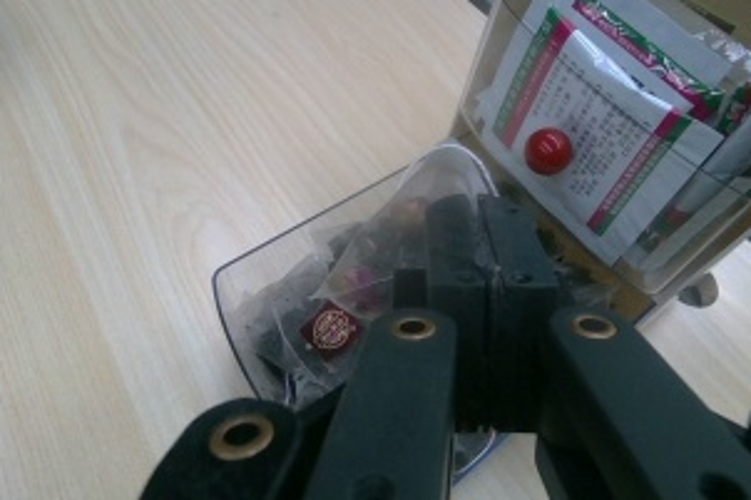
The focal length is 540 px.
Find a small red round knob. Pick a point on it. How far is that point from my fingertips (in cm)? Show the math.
Where the fingertips would meet: at (462, 232), depth ≈ 11.2 cm
Small red round knob: at (550, 150), depth ≈ 19.2 cm
Forward = object depth − fingertip depth = 19.2 − 11.2 = 8.0 cm
Right of the fingertips ≈ 3.8 cm
Down from the fingertips ≈ -2.5 cm
Distance = √(forward² + right² + down²) = √(8.0² + 3.8² + (-2.5)²) = 9.2 cm
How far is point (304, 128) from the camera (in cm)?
37.3
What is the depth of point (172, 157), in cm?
32.9
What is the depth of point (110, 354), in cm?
24.6
